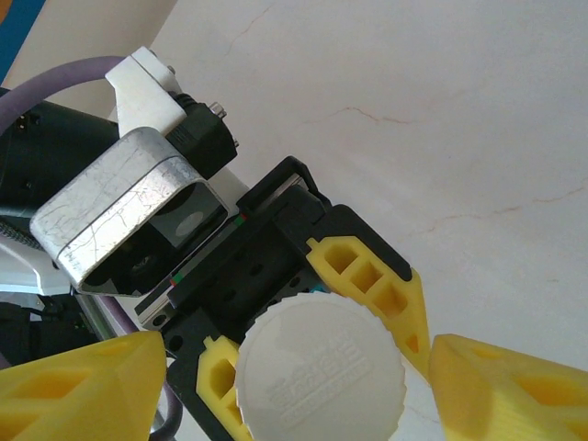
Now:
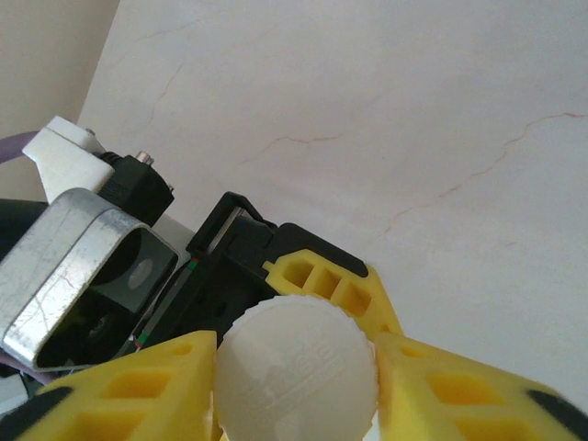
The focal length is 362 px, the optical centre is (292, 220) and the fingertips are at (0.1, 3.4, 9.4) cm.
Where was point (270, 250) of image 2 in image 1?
[318, 228]
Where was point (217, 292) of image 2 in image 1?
[256, 253]
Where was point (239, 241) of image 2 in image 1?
[289, 210]
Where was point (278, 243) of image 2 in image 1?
[328, 222]
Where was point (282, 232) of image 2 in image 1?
[335, 213]
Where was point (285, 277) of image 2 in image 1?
[326, 259]
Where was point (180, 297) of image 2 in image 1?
[221, 249]
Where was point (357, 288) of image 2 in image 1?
[396, 289]
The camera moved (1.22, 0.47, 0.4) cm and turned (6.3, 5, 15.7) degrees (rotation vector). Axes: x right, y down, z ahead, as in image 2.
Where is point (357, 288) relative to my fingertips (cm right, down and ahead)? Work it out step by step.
Same point in image 1: (396, 289)
Lens distortion: small
With the camera's turn undone = (396, 289) rotated by (-6.3, -5, -15.7) degrees = (385, 302)
Shift in x = 385 - 357 = 28 px
Pixels from centre = 385 - 292 = 93 px
Depth = (focal length * move right - pixels from centre * move ahead) / shift = (362 * 1.22 - 93 * 0.4) / 28 = (441.64 - 37.2) / 28 = 404.44 / 28 = 14.4 cm
Right of the camera = (x - centre x) * depth / focal length = (357 - 292) * 14.4 / 362 = 2.6 cm
Down from the camera = (y - centre y) * depth / focal length = (288 - 220) * 14.4 / 362 = 2.7 cm
Offset = (right, down, depth) - fingertips = (2.6, 2.7, 14.4) - (0.1, 3.4, 9.4) = (2.5, -0.7, 5.0) cm
If I closed now, would that point be between the fingertips? no
